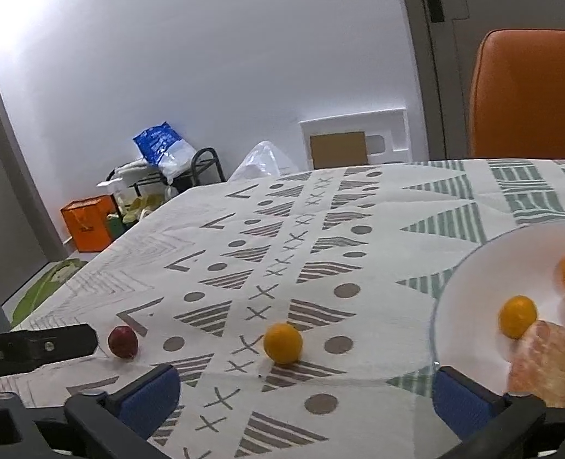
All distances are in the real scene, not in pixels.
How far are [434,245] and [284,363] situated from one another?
154 mm

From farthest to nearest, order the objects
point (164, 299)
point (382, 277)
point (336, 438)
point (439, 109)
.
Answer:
point (439, 109) → point (164, 299) → point (382, 277) → point (336, 438)

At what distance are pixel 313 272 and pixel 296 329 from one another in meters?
0.057

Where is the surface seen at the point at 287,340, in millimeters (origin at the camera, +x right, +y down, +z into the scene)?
(3, 66, 237)

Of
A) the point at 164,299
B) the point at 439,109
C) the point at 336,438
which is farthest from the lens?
the point at 439,109

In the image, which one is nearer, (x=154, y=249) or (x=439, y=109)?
(x=154, y=249)

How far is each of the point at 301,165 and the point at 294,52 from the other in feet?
1.675

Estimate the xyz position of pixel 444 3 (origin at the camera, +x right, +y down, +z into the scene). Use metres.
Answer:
(0.595, -0.881, 1.294)

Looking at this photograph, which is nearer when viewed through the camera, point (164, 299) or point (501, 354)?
point (501, 354)

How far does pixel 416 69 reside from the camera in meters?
1.472

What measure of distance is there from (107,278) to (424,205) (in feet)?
1.102

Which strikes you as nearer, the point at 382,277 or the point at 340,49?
the point at 382,277

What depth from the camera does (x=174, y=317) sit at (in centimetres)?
30.9

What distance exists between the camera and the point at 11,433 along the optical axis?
0.228ft

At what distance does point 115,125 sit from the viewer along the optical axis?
2118 millimetres

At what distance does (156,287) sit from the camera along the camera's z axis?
361mm

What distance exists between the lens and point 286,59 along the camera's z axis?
1.641 metres

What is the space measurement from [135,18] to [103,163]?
906mm

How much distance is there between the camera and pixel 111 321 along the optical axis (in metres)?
0.330

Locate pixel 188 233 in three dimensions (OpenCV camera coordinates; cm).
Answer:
(-10.9, 0.3, 46.7)

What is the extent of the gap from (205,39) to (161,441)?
182.5cm

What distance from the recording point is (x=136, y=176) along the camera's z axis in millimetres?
1976

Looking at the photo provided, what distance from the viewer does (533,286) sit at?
0.220 meters
